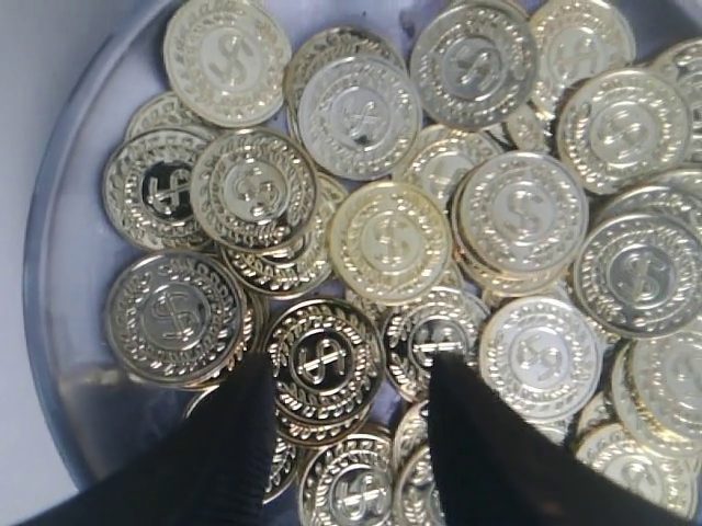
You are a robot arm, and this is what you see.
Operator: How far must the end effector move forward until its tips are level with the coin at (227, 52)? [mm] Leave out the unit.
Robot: 48
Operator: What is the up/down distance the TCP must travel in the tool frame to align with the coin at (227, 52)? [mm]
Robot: up 70
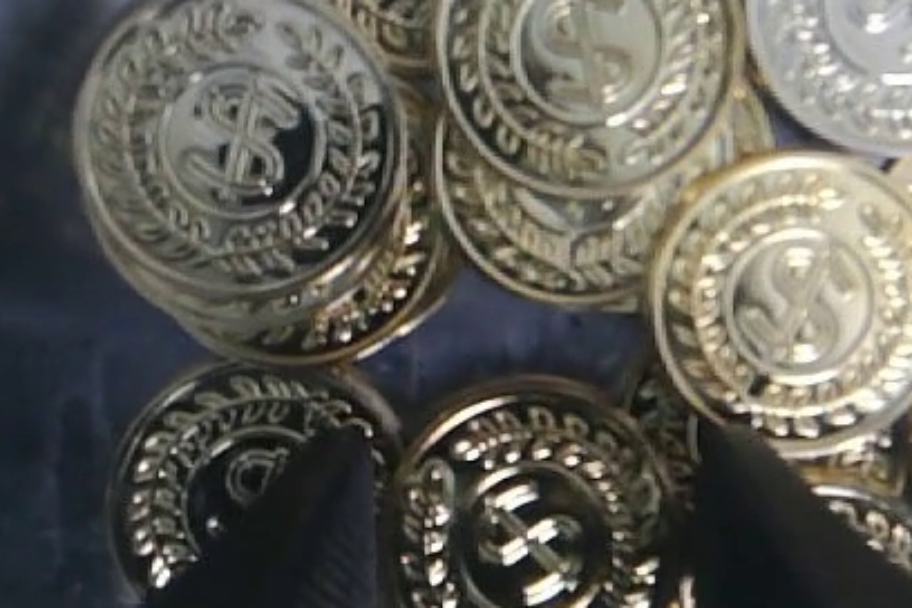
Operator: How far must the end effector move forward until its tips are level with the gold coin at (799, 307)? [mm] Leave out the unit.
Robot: 11
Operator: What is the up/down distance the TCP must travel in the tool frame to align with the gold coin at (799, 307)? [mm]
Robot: up 19
